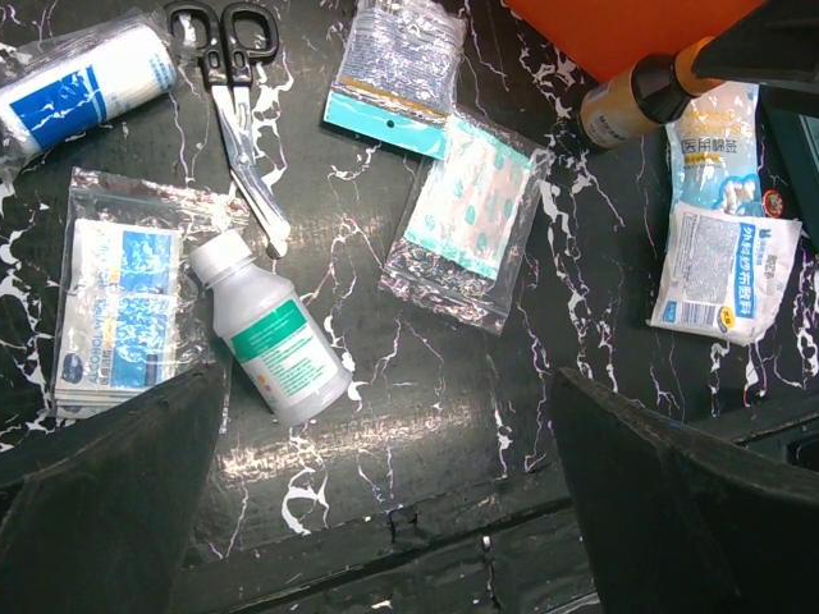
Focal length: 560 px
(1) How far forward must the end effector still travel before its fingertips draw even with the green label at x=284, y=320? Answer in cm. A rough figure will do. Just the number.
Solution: 9
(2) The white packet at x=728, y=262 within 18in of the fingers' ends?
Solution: Yes
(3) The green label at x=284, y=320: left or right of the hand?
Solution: left
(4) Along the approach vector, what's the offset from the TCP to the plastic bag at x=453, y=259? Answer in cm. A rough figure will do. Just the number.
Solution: 17
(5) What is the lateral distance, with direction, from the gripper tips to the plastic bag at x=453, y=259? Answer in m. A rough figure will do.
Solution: 0.04 to the right
